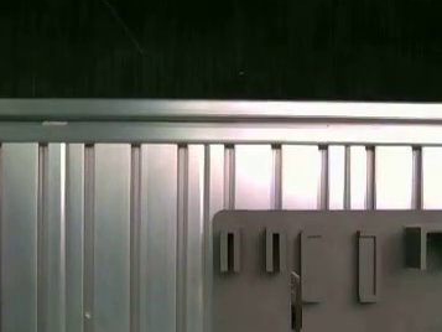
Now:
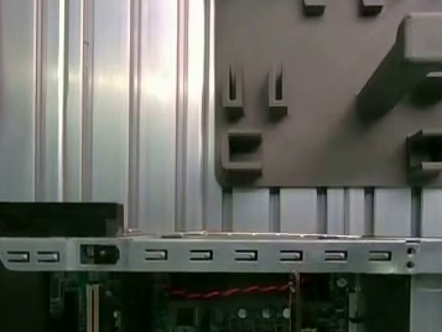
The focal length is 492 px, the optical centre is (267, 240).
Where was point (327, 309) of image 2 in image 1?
out of view
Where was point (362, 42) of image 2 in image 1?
[357, 329]
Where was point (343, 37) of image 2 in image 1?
[339, 325]
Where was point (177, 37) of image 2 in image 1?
[176, 320]
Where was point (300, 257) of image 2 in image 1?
out of view
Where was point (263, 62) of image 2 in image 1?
out of view
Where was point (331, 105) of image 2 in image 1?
out of view
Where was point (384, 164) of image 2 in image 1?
out of view
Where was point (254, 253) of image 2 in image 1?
out of view
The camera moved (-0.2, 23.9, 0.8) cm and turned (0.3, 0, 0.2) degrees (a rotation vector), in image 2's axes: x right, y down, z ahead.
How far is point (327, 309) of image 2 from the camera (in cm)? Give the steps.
Same point in image 1: out of view, so can't triangulate
Depth by eye ≈ 39.9 cm
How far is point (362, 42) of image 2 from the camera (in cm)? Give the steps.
Same point in image 1: (357, 329)
Lens distortion: small
Without the rotation = (357, 329) rotated by (-0.3, 0, -0.2) degrees = (357, 331)
Disparity in y = 331 - 42 = 289 px
Pixels from centre = 331 - 240 = 91 px
Depth = (focal length · move down - pixels from centre · move ahead) / disparity = (492 · 23.9 - 91 · 0.8) / 289 = (11758.8 - 72.8) / 289 = 11686 / 289 = 40.4 cm
